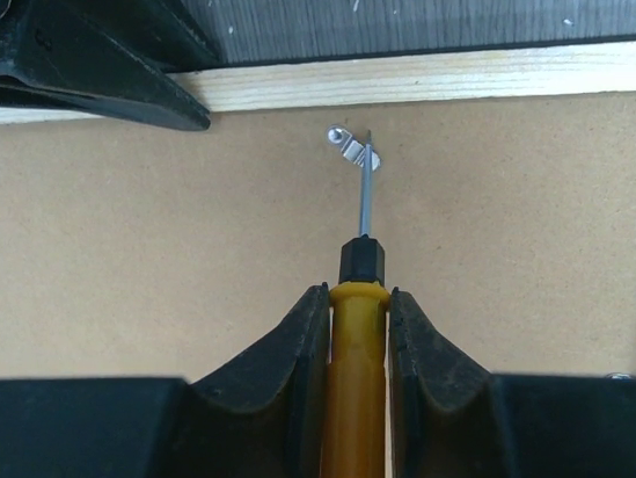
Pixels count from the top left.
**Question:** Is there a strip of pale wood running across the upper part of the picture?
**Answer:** Yes, a pale wooden strip runs across near the top.

**Question:** Estimate how far the small metal clip @ (351,146) lies from point (481,198) in the physical scene.
**Answer:** Approx. 0.051 m.

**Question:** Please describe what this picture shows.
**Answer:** A black gripper holds a screwdriver with a yellow handle over a flat brown board, its tip near a small metal piece, with a light wooden strip and a dark surface beyond and a black object at the upper left.

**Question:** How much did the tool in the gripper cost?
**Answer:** I can't tell what the tool cost from a photo.

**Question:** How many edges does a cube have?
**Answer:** Twelve edges

